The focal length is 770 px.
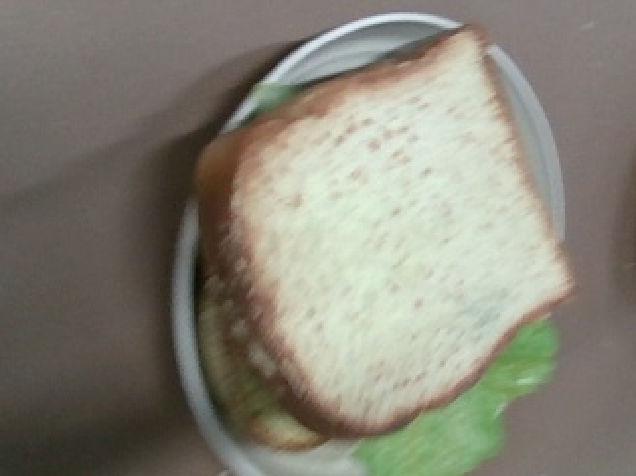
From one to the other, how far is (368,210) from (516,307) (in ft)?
0.25

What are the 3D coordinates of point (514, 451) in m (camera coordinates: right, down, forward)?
(0.109, 0.119, 0.412)

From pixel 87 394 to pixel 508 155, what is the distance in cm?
17.0

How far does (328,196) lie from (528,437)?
24.6 centimetres

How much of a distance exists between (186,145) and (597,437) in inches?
13.32

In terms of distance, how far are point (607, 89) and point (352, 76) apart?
219mm

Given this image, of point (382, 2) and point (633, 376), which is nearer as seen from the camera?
point (382, 2)

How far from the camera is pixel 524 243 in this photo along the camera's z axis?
11.38 inches

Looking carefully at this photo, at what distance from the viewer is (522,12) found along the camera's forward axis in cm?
35.9

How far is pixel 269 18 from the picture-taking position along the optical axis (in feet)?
0.91

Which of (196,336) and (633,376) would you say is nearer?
(196,336)

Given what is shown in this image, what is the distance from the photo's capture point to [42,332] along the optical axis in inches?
9.77

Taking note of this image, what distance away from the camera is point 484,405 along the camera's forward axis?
1.029 feet

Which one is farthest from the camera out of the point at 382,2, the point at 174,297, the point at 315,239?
the point at 382,2

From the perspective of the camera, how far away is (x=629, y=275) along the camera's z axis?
18.02 inches

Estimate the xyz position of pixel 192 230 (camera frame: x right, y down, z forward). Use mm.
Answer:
(-40, -2, 255)

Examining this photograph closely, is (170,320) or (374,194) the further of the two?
(170,320)

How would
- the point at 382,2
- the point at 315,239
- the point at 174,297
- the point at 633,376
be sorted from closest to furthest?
the point at 315,239 < the point at 174,297 < the point at 382,2 < the point at 633,376

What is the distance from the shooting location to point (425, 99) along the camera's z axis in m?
0.26

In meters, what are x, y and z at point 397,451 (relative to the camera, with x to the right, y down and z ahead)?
(0.032, 0.084, 0.299)

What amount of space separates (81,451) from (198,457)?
0.04 m

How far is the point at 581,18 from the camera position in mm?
387

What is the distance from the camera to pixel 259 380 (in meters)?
0.26
